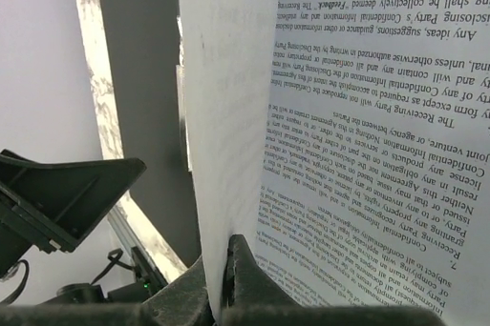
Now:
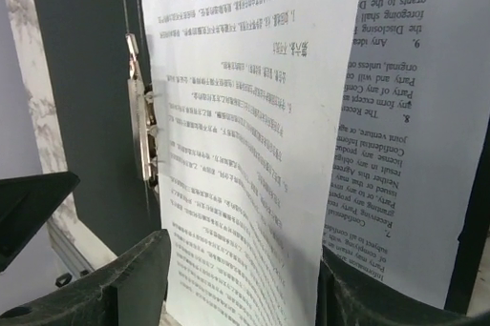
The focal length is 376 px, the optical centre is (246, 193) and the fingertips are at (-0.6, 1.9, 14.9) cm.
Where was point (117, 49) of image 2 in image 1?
[170, 32]
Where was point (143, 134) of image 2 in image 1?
[190, 123]
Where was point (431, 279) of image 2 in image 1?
out of view
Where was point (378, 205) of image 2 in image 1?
[445, 230]
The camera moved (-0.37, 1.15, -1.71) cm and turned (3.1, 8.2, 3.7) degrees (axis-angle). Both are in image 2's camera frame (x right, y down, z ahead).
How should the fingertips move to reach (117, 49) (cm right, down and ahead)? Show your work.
Same point in image 1: (170, 32)
Lens distortion: small
Corrected for the turn = (170, 32) rotated by (-3.1, -8.2, -3.7) degrees = (104, 56)
Shift in x = 104 - 117 = -13 px
Pixels from centre = 104 - 246 = -142 px
Depth = (focal length * move right - pixels from centre * move ahead) / shift = (376 * (-0.37) - (-142) * (-1.71)) / (-13) = (-139.12 - 242.82) / (-13) = -381.94 / (-13) = 29.4 cm
Right of the camera: about -10.2 cm
Down from the camera: about -11.4 cm
Offset = (right, down, depth) - fingertips = (-10.2, -11.4, 29.4) - (-0.6, 1.9, 14.9) = (-9.6, -13.3, 14.5) cm
Would closing now pinch that exact spot? no
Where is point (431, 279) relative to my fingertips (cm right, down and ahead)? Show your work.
Same point in image 1: out of view, so can't triangulate
Depth by eye: about 14.5 cm
Right of the camera = (x - centre x) * depth / focal length = (431 - 246) * 14.5 / 376 = 7.1 cm
Down from the camera = (y - centre y) * depth / focal length = (279 - 193) * 14.5 / 376 = 3.3 cm
Offset = (right, down, depth) - fingertips = (7.1, 3.3, 14.5) - (-0.6, 1.9, 14.9) = (7.7, 1.4, -0.4) cm
Would closing now pinch that exact spot? no
